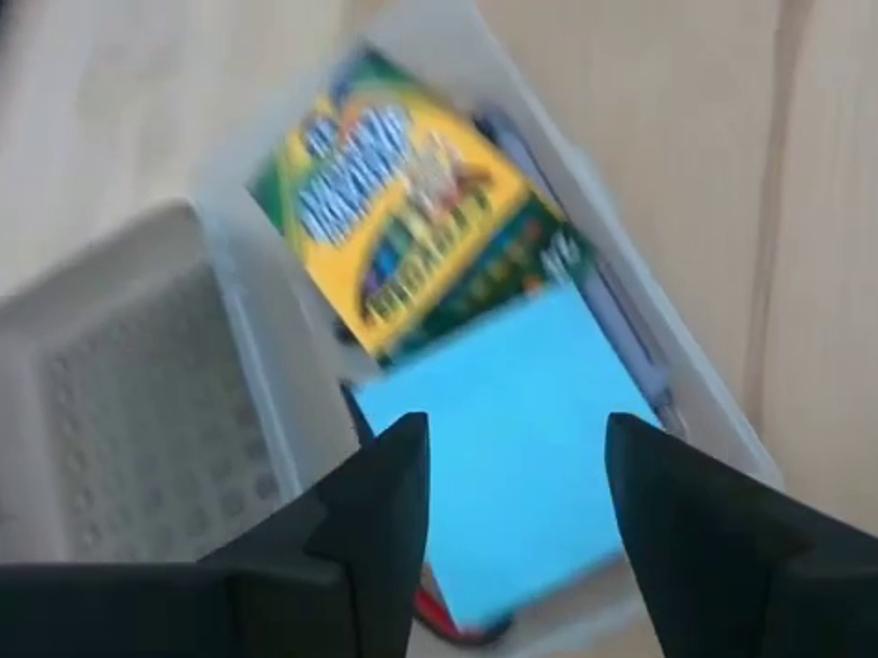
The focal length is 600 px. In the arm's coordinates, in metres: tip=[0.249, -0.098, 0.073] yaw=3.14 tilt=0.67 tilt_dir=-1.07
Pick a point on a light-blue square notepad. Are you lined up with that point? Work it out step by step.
Light-blue square notepad: pixel (529, 435)
Where the gripper would land if lowered vertically: (580, 453)
Gap right in the image ≈ -0.014 m
Gap up in the image ≈ 0.005 m
Image right, in the arm's axes = (cos(yaw), sin(yaw)) = (cos(3.14), sin(3.14)) = (-1.000, 0.002)
Image up, in the arm's axes = (-sin(yaw), cos(yaw)) = (-0.002, -1.000)
Move = gap right * image right + gap up * image up = -0.014 * (-1.000, 0.002) + 0.005 * (-0.002, -1.000) = (0.014, -0.005) m
Target = tip + move = (0.249, -0.098) + (0.014, -0.005) = (0.263, -0.103) m
Distance to move = sqrt(0.014^2 + (-0.005)^2) = 0.015 m
Lined up (within 0.02 m)? 0.015 < 0.02, so yes
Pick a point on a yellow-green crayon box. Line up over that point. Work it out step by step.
Yellow-green crayon box: pixel (398, 219)
Where the gripper would land if lowered vertically: (580, 453)
Gap right in the image ≈ -0.052 m
Gap up in the image ≈ 0.073 m
Image right, in the arm's axes = (cos(yaw), sin(yaw)) = (cos(3.14), sin(3.14)) = (-1.000, 0.002)
Image up, in the arm's axes = (-sin(yaw), cos(yaw)) = (-0.002, -1.000)
Move = gap right * image right + gap up * image up = -0.052 * (-1.000, 0.002) + 0.073 * (-0.002, -1.000) = (0.052, -0.073) m
Target = tip + move = (0.249, -0.098) + (0.052, -0.073) = (0.301, -0.171) m
Distance to move = sqrt(0.052^2 + (-0.073)^2) = 0.090 m
Lined up to begin with (within 0.02 m)? 0.090 >= 0.02, so no
